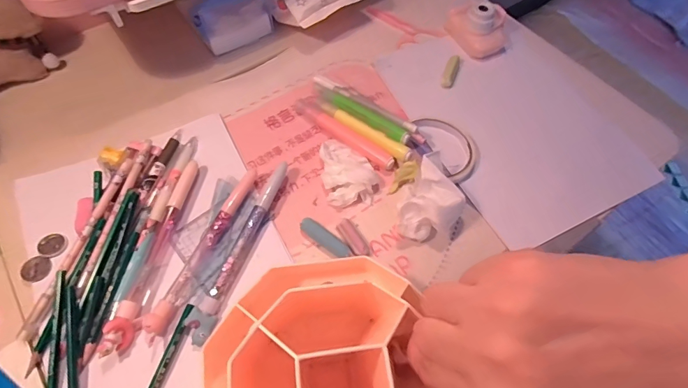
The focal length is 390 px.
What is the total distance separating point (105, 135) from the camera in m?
0.422

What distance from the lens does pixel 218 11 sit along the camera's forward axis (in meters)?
0.465

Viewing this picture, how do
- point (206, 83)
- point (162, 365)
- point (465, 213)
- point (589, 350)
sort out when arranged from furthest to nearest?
point (206, 83), point (465, 213), point (162, 365), point (589, 350)

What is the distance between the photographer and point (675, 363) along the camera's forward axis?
0.443ft

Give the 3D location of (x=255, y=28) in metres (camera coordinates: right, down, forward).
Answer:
(-0.114, -0.212, 0.499)

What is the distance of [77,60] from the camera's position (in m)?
0.494

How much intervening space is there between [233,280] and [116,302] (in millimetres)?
98

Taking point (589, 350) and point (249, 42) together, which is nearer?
point (589, 350)

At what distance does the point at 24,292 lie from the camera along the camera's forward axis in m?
0.348

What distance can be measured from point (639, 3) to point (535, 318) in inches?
52.92

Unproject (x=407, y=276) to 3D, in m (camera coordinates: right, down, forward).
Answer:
(0.060, 0.077, 0.365)

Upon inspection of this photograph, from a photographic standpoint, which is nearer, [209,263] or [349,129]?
[209,263]

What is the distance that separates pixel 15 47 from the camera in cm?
43.7

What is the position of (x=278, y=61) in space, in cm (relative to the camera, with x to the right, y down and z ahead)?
(-8.5, -17.0, 50.2)

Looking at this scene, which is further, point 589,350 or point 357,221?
point 357,221

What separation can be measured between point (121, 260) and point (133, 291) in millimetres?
31

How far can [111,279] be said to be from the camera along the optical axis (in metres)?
0.339

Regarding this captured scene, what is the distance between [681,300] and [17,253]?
484 millimetres

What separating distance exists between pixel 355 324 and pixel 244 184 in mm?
174

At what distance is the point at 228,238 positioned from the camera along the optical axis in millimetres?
375

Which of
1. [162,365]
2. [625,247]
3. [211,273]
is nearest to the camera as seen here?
[162,365]

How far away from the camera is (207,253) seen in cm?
36.5

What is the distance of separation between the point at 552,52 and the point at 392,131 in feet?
0.866
